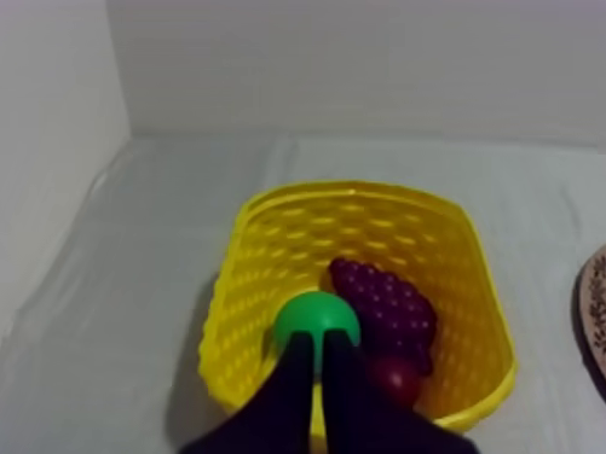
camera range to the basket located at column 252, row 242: 377 mm
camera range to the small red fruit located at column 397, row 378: 313 mm
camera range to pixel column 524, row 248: 486 mm
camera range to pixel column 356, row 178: 595 mm
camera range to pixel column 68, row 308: 426 mm
